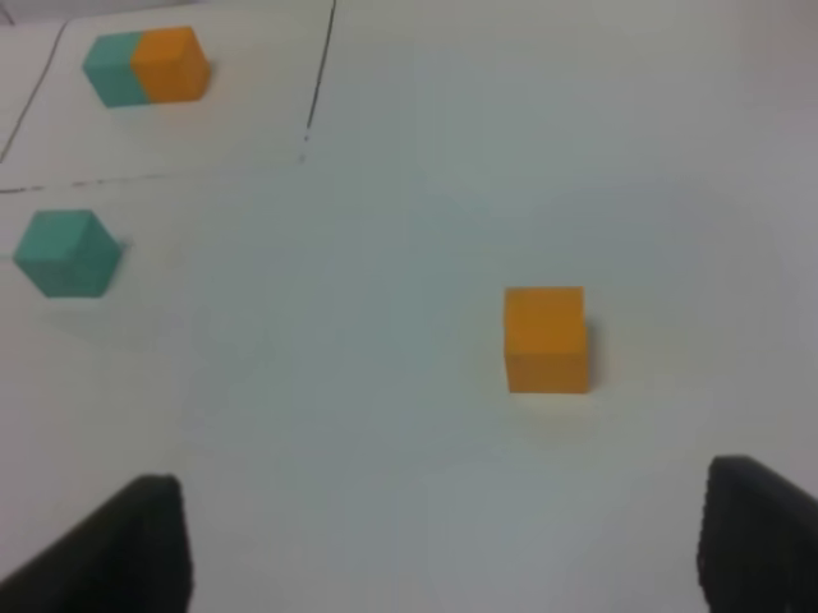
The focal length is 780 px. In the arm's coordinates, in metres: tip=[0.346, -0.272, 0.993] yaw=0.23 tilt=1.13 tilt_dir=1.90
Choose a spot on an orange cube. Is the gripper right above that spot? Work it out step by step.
Orange cube: pixel (546, 337)
Spot straight below the gripper: below the image
Error right in the image ≈ 0.034 m
Error up in the image ≈ 0.181 m
Image right, in the arm's axes = (cos(yaw), sin(yaw)) = (cos(0.23), sin(0.23)) = (0.974, 0.228)
Image up, in the arm's axes = (-sin(yaw), cos(yaw)) = (-0.228, 0.974)
Move = error right × image right + error up × image up = 0.034 × (0.974, 0.228) + 0.181 × (-0.228, 0.974) = (-0.008, 0.184) m
Target = tip + move = (0.346, -0.272) + (-0.008, 0.184) = (0.338, -0.088) m
Length of the move = √((-0.008)² + 0.184²) = 0.184 m
Lined up (within 0.02 m)? 0.184 ≥ 0.02, so no
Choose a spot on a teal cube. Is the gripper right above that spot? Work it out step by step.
Teal cube: pixel (67, 253)
Spot straight below the gripper: below the image
Error right in the image ≈ -0.238 m
Error up in the image ≈ 0.283 m
Image right, in the arm's axes = (cos(yaw), sin(yaw)) = (cos(0.23), sin(0.23)) = (0.974, 0.228)
Image up, in the arm's axes = (-sin(yaw), cos(yaw)) = (-0.228, 0.974)
Move = error right × image right + error up × image up = -0.238 × (0.974, 0.228) + 0.283 × (-0.228, 0.974) = (-0.296, 0.221) m
Target = tip + move = (0.346, -0.272) + (-0.296, 0.221) = (0.050, -0.051) m
Length of the move = √((-0.296)² + 0.221²) = 0.369 m
Lined up (within 0.02 m)? 0.369 ≥ 0.02, so no
